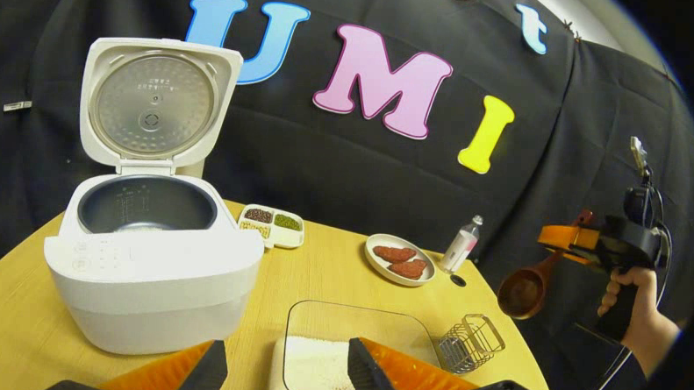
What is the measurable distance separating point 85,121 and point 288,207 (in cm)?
62.6

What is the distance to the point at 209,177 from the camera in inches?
29.45

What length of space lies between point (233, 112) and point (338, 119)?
0.286 m

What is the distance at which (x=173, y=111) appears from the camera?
0.370 m

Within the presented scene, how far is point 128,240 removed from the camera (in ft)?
0.637

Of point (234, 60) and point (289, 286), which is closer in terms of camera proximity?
point (234, 60)

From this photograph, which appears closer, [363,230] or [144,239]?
[144,239]

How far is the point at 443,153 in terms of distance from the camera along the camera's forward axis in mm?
834

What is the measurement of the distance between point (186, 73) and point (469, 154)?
0.814 m

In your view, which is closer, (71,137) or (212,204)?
(212,204)

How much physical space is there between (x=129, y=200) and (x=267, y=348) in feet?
1.189

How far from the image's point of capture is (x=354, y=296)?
1.758ft

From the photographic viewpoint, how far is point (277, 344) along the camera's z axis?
327 millimetres

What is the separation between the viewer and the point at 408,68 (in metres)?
0.709

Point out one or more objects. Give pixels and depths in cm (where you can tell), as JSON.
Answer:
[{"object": "white rice cooker", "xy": [151, 282], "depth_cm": 17.8}, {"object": "wire chopstick holder", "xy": [471, 339]}, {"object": "wooden spoon", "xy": [524, 291]}, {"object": "dark inner pot", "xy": [146, 203], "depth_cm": 39.9}, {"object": "small bottle", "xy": [462, 243], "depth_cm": 70.9}, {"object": "wooden table", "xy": [10, 335]}]

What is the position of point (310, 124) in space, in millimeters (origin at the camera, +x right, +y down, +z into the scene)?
(-94, -222, 744)

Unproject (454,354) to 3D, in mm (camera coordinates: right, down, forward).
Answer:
(221, 319, 414)

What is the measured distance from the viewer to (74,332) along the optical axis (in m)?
0.191
